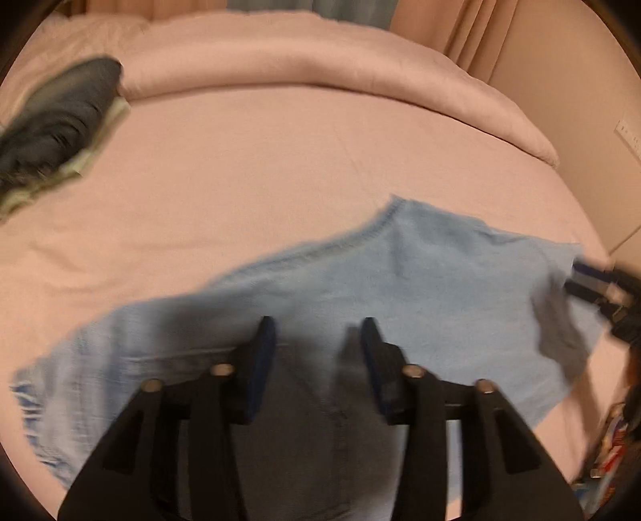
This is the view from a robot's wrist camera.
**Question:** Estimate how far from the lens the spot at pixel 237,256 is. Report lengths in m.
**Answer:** 0.126

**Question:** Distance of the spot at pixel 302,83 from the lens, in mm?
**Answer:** 283

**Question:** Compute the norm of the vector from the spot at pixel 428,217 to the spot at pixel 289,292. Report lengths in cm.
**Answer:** 11.1

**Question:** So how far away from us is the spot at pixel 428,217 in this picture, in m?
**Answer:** 0.163

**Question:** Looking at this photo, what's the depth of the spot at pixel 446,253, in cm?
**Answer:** 15.8

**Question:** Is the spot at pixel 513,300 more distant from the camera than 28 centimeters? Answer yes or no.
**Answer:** no

